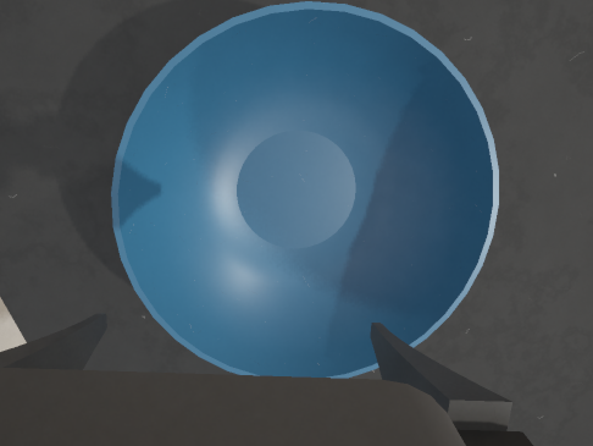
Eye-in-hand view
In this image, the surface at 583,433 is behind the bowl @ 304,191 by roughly 85 mm.
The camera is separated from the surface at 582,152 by 264 mm.
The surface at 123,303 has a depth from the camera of 253 mm.
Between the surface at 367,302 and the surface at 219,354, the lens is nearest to the surface at 219,354.
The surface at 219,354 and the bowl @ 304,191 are 109 mm apart.
